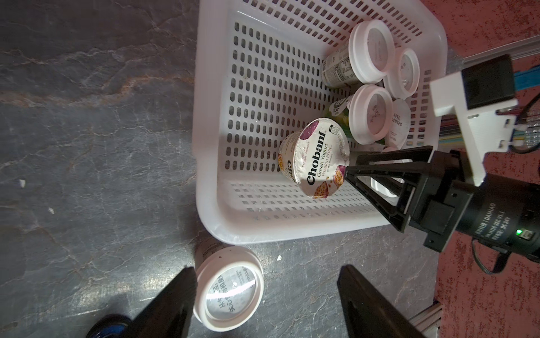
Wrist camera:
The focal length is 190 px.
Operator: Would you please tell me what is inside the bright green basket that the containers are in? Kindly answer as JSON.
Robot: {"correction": "The basket is white, not bright green.", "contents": "several lidded containers and a Chobani cup"}
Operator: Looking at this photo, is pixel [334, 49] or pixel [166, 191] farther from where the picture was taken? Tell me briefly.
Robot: pixel [334, 49]
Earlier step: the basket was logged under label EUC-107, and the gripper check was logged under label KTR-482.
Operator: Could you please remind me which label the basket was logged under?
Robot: The basket was logged under label EUC-107.
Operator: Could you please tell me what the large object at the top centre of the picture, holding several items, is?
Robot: It is a white plastic basket with perforated sides.
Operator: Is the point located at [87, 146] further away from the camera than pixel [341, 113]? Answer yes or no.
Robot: no
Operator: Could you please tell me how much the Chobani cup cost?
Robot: Can't tell from the photo.
